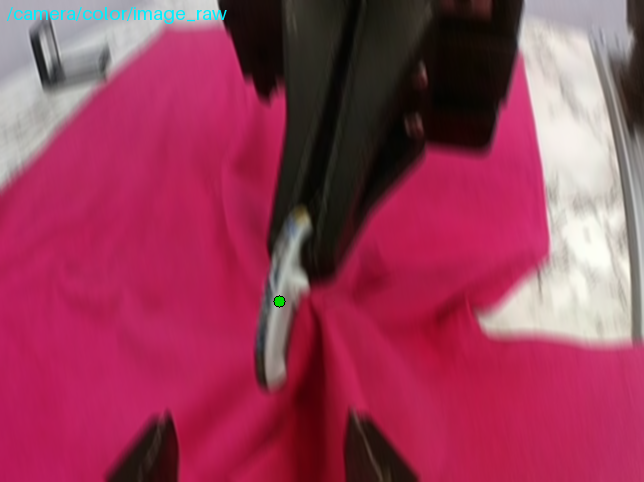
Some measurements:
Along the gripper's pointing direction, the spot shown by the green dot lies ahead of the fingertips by 1.3 centimetres.
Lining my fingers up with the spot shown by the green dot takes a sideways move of 0.4 centimetres right.
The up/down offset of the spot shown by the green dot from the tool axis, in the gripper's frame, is 3.1 centimetres up.
